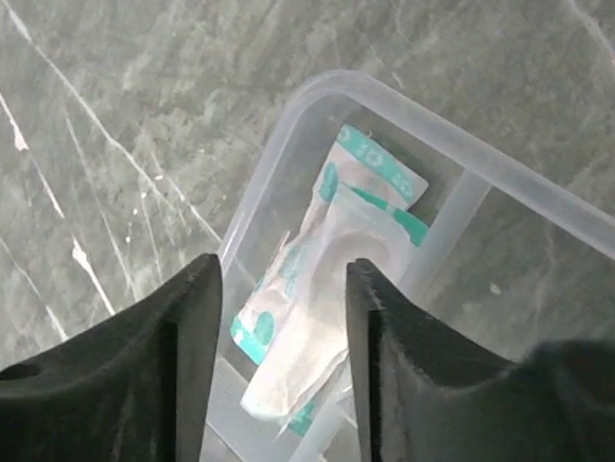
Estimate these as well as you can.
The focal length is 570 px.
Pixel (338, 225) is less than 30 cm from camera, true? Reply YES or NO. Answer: YES
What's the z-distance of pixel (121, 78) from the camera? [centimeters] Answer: 23.9 cm
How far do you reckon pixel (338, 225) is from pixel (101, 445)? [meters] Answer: 0.113 m
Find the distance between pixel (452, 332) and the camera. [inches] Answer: 3.7 in
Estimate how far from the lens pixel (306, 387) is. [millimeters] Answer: 186 mm
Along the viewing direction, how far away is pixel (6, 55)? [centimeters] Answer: 28.5 cm
